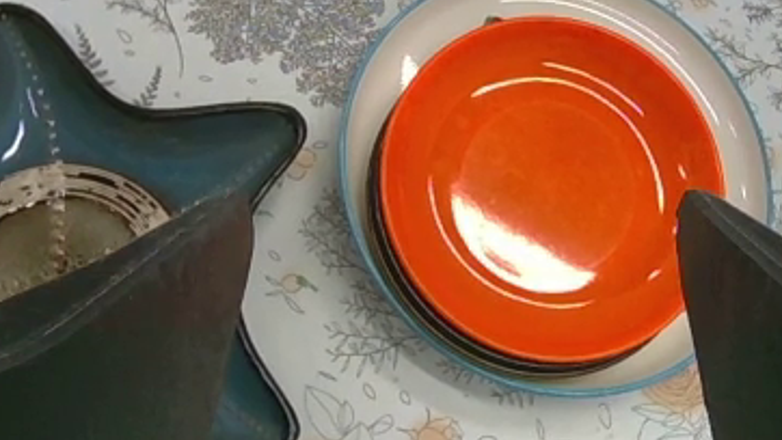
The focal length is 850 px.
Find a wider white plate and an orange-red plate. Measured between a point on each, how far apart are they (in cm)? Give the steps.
Wider white plate: at (456, 7), depth ≈ 41.3 cm
Orange-red plate: at (543, 149), depth ≈ 38.1 cm
Offset in the image plane ≈ 7.8 cm
Depth offset = 41.3 - 38.1 = 3.2 cm
Distance = √(offset in the image plane² + depth offset²) = √(7.8² + 3.2²) = 8.4 cm
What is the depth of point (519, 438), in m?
0.365
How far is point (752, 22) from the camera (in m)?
0.477
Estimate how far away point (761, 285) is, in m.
0.105
